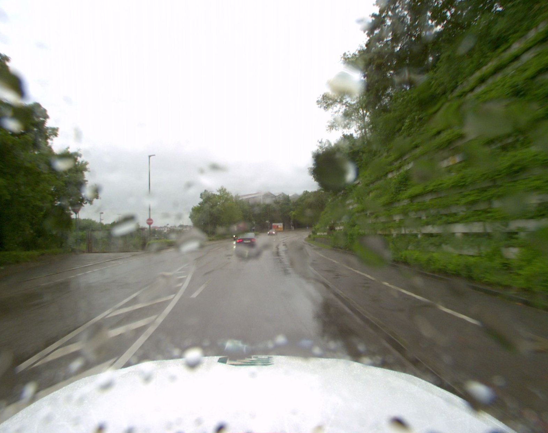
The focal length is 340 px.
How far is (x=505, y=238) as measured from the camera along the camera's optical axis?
8.29 metres

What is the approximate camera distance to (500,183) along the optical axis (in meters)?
8.50

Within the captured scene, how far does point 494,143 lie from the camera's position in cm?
1007

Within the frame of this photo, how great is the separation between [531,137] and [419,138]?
6.56m

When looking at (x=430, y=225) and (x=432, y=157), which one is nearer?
(x=430, y=225)

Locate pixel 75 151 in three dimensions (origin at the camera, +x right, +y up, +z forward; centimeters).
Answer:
(-1167, 376, 1887)

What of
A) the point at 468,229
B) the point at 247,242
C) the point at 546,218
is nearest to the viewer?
the point at 546,218

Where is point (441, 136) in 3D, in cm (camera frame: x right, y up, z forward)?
(568, 269, 1249)

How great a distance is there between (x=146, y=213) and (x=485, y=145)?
83.3ft

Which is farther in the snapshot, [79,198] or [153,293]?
[79,198]

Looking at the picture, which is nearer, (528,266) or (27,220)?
(528,266)

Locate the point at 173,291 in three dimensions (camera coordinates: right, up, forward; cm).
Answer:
(-248, -179, 796)

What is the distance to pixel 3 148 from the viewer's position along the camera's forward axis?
30.4 ft

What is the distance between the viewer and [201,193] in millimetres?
58782

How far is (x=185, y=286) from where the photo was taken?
8763mm

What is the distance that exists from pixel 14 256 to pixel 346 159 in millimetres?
26014

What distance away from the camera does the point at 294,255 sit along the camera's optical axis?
1966cm

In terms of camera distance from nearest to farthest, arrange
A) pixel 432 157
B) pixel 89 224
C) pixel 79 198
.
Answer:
pixel 432 157
pixel 79 198
pixel 89 224

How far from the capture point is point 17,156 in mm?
10310

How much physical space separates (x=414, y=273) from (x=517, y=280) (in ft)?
11.0

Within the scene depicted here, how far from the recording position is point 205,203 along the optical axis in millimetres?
58547

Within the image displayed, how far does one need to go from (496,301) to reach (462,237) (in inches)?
147

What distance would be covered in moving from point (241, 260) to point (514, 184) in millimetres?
18777
